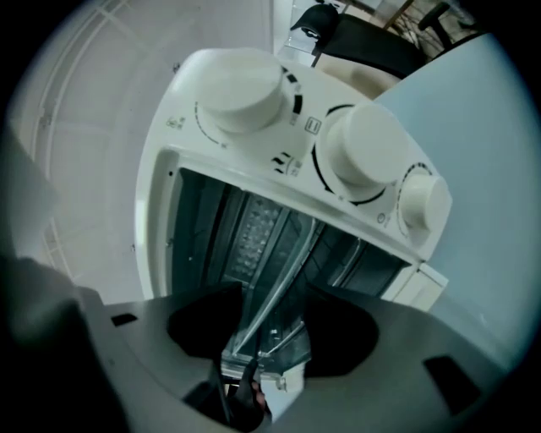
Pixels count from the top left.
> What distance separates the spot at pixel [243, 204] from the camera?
The camera is 29.2 cm from the spot at pixel [243, 204].
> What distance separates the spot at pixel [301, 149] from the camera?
The camera is 5.4 cm from the spot at pixel [301, 149].
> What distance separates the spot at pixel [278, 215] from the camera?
The camera is 32.3 cm from the spot at pixel [278, 215].
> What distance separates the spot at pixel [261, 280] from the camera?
The camera is 36.0 cm from the spot at pixel [261, 280].
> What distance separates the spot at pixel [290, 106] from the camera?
The camera is 4.9 cm from the spot at pixel [290, 106].
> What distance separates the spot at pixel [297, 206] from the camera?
The camera is 6.9 cm from the spot at pixel [297, 206].
